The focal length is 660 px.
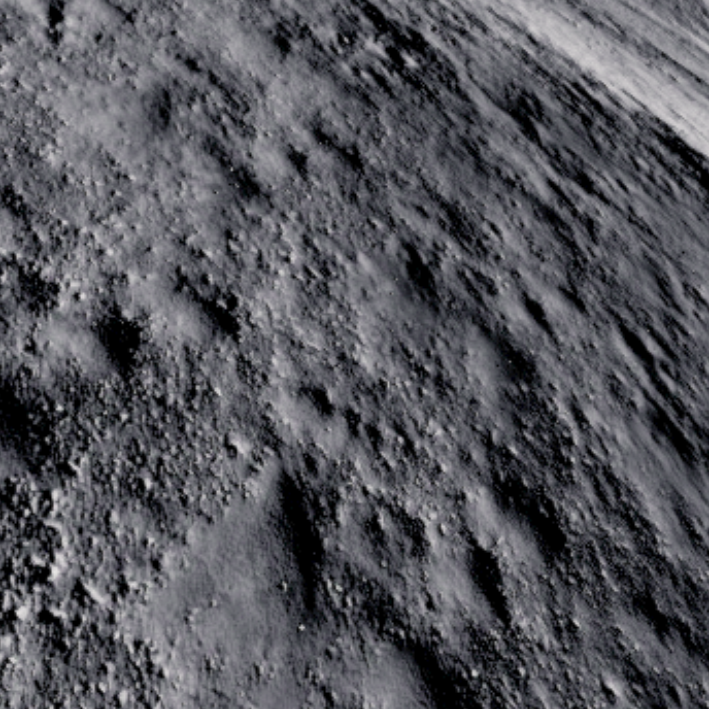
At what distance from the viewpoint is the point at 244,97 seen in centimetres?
960

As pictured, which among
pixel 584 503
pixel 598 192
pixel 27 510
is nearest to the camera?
pixel 27 510

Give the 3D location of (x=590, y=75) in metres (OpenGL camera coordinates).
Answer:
(7.94, 9.38, -20.52)

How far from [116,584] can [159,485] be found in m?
0.80

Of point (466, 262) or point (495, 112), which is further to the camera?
point (495, 112)

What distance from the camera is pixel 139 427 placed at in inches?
234

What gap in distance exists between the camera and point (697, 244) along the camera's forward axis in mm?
13736

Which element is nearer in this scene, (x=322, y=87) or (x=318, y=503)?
(x=318, y=503)

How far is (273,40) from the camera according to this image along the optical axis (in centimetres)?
1120

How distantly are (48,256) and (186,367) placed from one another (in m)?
1.74

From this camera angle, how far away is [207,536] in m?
5.69

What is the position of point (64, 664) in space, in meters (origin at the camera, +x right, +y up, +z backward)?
(-1.87, -1.96, -4.83)

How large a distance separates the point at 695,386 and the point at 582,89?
11802 mm

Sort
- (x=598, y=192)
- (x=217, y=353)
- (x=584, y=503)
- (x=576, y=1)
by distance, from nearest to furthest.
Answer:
1. (x=217, y=353)
2. (x=584, y=503)
3. (x=598, y=192)
4. (x=576, y=1)

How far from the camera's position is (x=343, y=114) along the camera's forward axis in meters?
10.6

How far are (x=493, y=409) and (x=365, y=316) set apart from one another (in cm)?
188

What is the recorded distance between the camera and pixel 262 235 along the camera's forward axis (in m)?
7.97

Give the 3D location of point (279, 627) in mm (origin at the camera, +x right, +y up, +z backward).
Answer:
(-563, -2035, -5575)

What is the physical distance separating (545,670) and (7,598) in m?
4.49

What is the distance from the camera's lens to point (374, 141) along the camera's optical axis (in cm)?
1052

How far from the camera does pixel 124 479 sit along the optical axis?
5.65m

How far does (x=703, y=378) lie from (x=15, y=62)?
35.4 ft

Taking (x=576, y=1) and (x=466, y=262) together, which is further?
(x=576, y=1)
